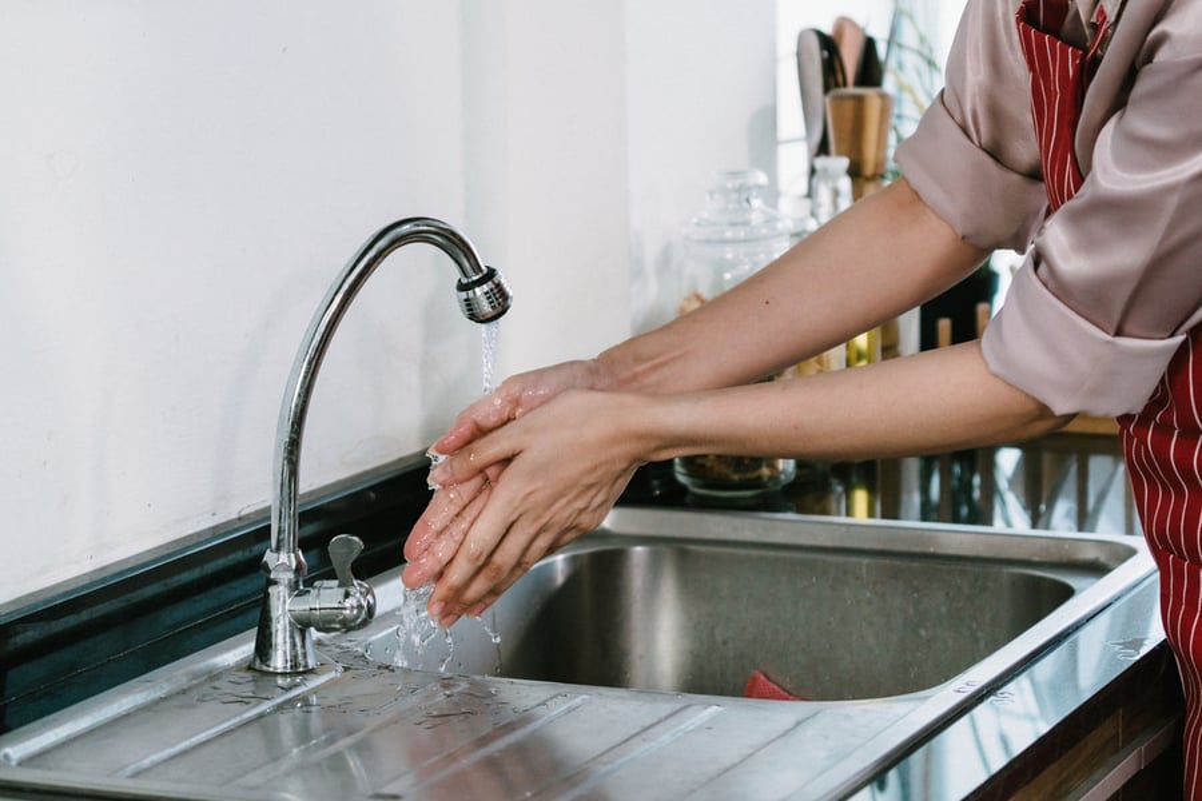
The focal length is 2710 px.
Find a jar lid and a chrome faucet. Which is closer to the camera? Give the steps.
Jar lid: at (737, 211), depth ≈ 218.3 cm
Chrome faucet: at (283, 554), depth ≈ 164.5 cm
Compare the depths: 164.5 < 218.3
Closer to the camera: chrome faucet
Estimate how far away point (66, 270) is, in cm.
167.5
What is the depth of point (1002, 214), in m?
1.785
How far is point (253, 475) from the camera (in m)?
1.830
